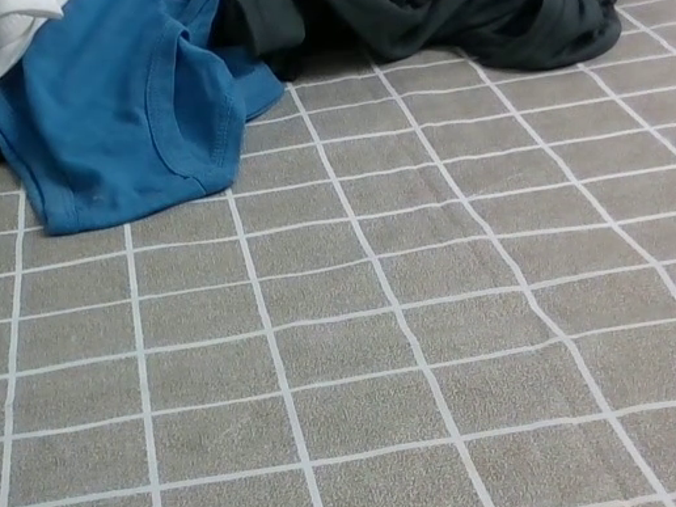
Q1. Please tell me whether the surface at <558, 480> or the surface at <408, 233> is farther from the camera.
A1. the surface at <408, 233>

Q2. The surface at <484, 106> and the surface at <341, 309>: which of them is farther from the lens?
A2. the surface at <484, 106>

Q3. Estimate depth: the surface at <81, 49>.
A3. 60.0 centimeters

